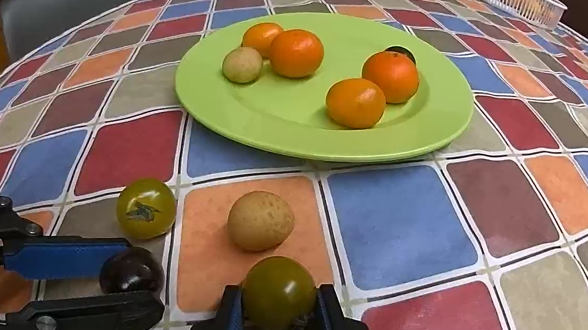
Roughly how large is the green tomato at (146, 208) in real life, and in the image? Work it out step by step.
True size ≈ 2.8 cm
Edges: (143, 178), (149, 239)
Size in pixels = √((149 - 143)² + (239 - 178)²) = 61 px
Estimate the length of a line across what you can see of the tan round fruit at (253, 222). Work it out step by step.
True size ≈ 2.9 cm
Edges: (227, 222), (294, 222)
Size in pixels = 294 - 227 = 67 px
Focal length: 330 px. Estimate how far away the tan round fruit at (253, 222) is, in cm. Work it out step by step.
Depth = focal length · true size / size in pixels = 330 · 2.9 / 67 = 14.3 cm
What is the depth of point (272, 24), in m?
0.24
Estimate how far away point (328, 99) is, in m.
0.19
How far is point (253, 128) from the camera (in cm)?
17.3
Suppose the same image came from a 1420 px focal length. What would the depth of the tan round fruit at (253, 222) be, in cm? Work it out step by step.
Depth = focal length · true size / size in pixels = 1420 · 2.9 / 67 = 61.5 cm
